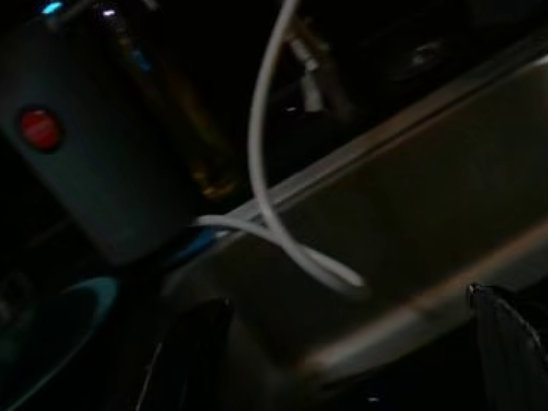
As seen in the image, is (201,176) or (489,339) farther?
(201,176)

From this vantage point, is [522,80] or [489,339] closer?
[489,339]

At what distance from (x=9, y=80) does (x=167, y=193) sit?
0.167 metres

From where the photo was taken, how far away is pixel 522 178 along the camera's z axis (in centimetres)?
53.2

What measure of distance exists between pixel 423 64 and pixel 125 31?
0.302 meters

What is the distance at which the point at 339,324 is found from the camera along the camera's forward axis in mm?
552

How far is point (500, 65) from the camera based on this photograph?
0.512 meters

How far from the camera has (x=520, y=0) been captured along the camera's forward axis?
58.3 centimetres

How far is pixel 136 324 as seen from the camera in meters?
0.470

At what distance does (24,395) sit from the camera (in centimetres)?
41.2

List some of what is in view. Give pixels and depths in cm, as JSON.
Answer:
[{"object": "sink", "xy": [541, 152], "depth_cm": 52.5}]

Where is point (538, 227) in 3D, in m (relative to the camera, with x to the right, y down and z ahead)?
(0.247, 0.021, 0.544)

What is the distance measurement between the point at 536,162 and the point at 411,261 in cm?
14.4

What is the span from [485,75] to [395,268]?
0.190 metres

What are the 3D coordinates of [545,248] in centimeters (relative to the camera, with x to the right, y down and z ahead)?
(24.7, 3.9, 52.7)

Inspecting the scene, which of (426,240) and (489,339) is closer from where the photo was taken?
(489,339)

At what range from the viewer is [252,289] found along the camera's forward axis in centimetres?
53.3

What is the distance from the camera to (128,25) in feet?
1.914
